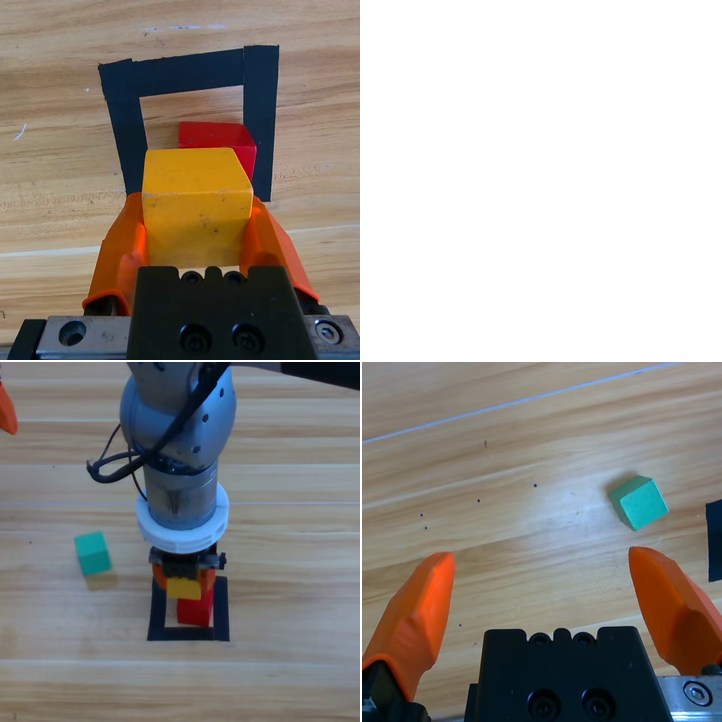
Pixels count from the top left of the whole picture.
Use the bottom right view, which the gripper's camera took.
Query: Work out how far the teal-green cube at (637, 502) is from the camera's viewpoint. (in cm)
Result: 30.7 centimeters
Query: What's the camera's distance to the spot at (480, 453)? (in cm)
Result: 32.3 centimeters
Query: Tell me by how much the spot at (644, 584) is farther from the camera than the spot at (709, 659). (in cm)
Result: 3.9 centimeters
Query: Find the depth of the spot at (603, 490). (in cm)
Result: 34.3 centimeters
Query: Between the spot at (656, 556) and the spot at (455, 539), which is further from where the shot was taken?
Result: the spot at (455, 539)
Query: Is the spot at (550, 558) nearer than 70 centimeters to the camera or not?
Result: yes
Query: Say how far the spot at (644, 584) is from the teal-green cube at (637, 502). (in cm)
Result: 19.0 centimeters
